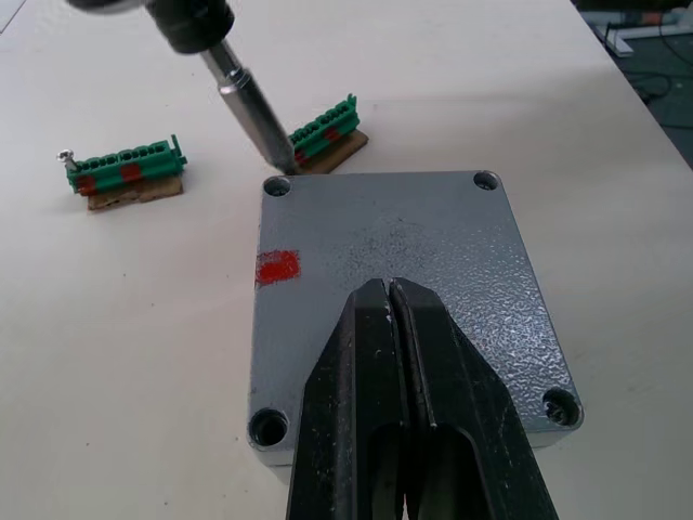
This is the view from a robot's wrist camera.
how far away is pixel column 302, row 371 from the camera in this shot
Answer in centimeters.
Looks like 9.0 centimeters.
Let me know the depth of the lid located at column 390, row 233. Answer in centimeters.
Roughly 11.4 centimeters from the viewpoint.
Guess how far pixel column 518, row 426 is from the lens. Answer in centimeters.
6.0 centimeters from the camera.
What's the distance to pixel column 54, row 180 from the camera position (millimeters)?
About 192 millimeters.
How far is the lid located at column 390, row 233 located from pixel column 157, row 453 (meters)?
Best guess: 0.093 meters.
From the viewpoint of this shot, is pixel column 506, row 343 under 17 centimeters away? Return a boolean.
True
